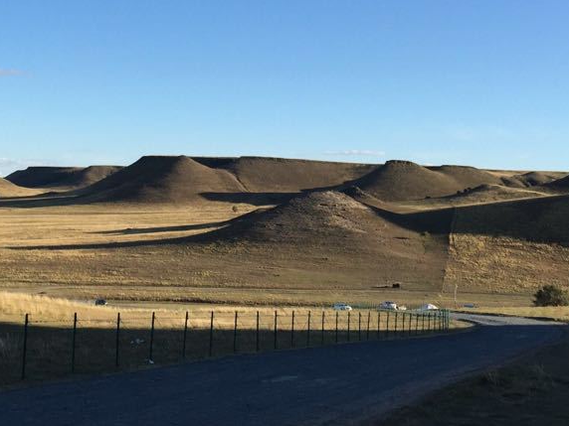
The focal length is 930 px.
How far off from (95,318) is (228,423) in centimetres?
2761

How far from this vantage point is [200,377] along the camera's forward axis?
26779 mm

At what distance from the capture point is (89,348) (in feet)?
110

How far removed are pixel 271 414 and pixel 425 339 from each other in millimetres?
30012

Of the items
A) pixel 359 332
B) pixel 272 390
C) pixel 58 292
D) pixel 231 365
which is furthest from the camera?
pixel 58 292

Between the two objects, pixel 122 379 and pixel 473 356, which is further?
pixel 473 356

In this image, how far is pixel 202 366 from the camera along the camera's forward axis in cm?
3002

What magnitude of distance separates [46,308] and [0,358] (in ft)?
62.4

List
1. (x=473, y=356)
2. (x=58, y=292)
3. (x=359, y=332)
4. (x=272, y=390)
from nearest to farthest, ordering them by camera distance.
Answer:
(x=272, y=390) < (x=473, y=356) < (x=359, y=332) < (x=58, y=292)

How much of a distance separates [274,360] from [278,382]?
6.65 meters

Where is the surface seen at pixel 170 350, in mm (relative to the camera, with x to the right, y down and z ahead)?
(-4271, 5114, 34848)

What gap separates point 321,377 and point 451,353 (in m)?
12.3

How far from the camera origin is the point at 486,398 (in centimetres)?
2098

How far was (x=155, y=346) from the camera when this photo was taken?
1403 inches

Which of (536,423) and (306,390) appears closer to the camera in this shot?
(536,423)

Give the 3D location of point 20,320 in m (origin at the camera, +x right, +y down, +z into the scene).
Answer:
(-11.98, 4.87, 41.87)

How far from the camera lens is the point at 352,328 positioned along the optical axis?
54895 millimetres

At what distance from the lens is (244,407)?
2094 cm

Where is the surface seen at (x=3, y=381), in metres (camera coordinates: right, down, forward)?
(-7.40, 4.45, 24.41)

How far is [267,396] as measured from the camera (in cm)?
2300

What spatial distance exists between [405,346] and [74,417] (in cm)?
2592

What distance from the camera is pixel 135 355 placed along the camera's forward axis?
1288 inches

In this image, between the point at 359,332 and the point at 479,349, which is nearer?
the point at 479,349
